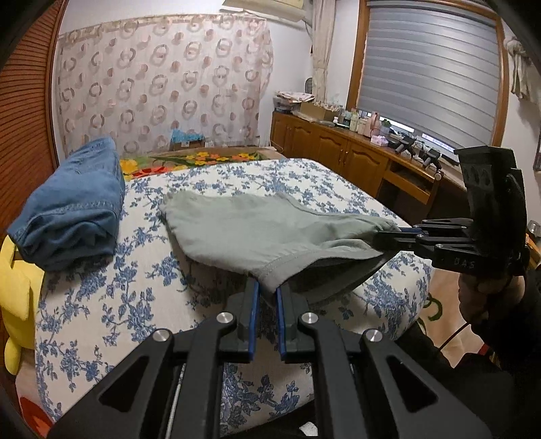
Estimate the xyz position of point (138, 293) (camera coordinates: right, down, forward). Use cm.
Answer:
(-14.8, 7.9, 19.3)

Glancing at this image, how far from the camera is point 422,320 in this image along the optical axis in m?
0.450

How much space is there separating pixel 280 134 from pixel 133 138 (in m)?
1.586

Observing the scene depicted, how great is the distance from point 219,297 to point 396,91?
203.9cm

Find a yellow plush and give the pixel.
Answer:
[16,287]

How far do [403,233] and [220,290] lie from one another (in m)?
0.201

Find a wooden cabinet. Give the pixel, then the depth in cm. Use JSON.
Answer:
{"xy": [338, 148], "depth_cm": 154.7}

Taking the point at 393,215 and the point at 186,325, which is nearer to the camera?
the point at 186,325

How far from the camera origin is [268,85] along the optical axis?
196.4cm

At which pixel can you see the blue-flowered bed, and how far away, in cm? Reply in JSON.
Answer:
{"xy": [101, 304], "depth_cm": 16.5}

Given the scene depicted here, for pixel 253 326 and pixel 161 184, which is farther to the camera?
pixel 161 184

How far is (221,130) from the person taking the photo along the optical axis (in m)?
2.014

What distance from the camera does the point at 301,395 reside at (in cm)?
13.5

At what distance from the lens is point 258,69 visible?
1754mm

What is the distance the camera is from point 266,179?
18.23 inches

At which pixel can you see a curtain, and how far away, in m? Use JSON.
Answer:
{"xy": [162, 84], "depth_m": 1.437}

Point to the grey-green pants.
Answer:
[267,230]

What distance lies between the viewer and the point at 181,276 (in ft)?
0.739

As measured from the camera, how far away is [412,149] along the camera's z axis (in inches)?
46.67

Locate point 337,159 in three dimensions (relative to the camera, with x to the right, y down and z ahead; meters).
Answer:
(0.560, -0.528, 1.590)

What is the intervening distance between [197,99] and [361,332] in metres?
2.195
